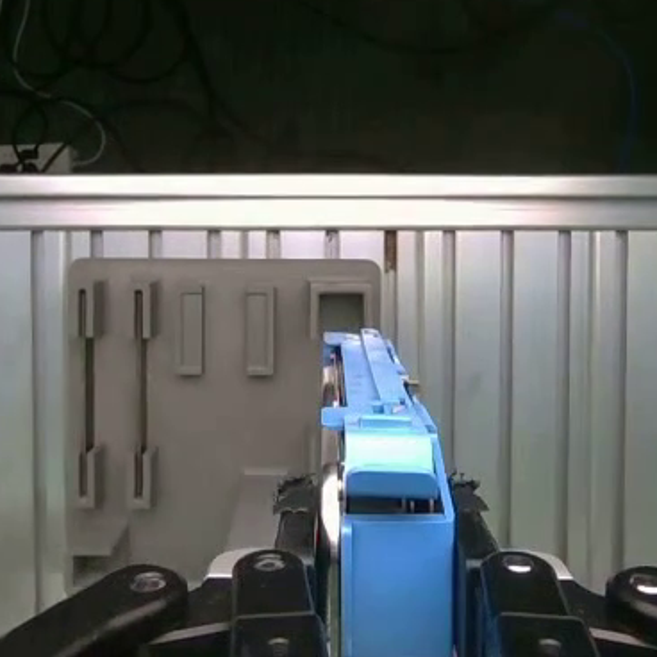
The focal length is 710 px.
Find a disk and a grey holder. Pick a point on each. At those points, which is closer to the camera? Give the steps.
Disk: at (370, 382), depth ≈ 18.9 cm
Grey holder: at (188, 411), depth ≈ 46.9 cm
Depths: 18.9 < 46.9
Answer: disk
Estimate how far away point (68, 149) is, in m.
1.301
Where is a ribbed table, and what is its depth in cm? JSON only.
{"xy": [654, 391], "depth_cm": 48.6}
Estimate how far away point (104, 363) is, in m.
0.467
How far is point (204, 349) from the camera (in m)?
0.468
